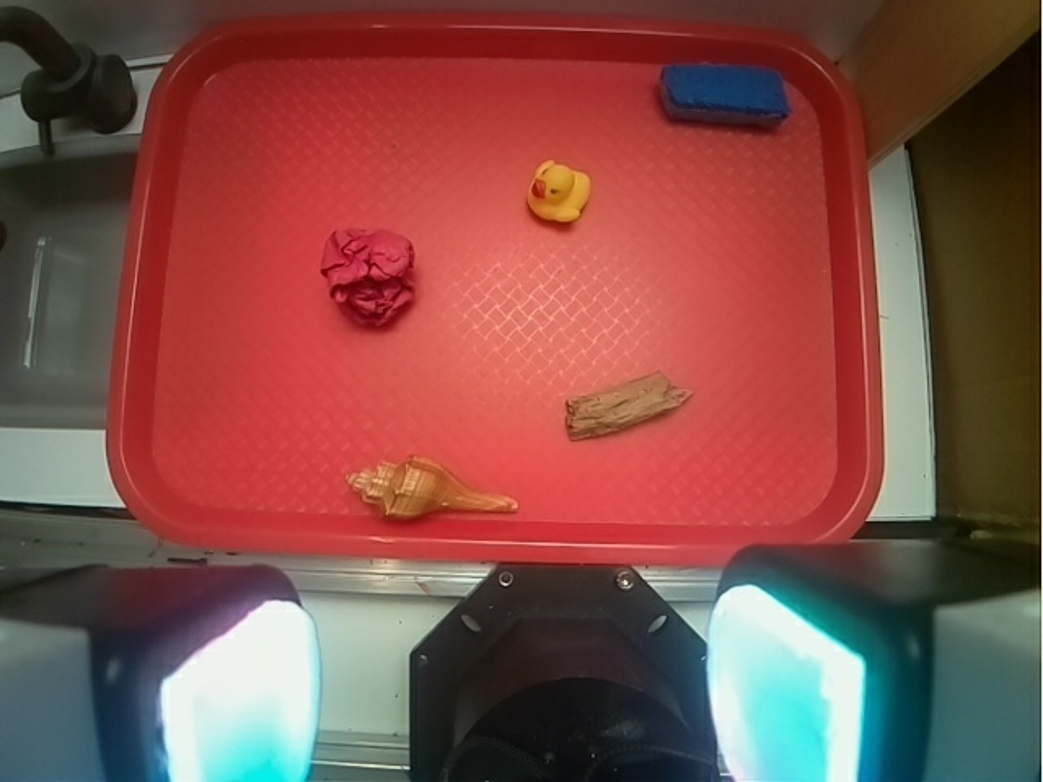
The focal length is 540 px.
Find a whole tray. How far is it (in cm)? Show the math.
Pixel: (163, 489)
Opposite edges: (122, 277), (873, 301)
Size in pixels = √((873 - 122)² + (301 - 277)²) = 751 px
Physical size ≈ 42.5 cm
Depth = focal length × physical size / size in pixels = 540 × 42.5 / 751 = 30.6 cm
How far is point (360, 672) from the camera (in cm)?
29.2
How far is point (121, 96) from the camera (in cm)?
31.2
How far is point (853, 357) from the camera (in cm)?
29.2
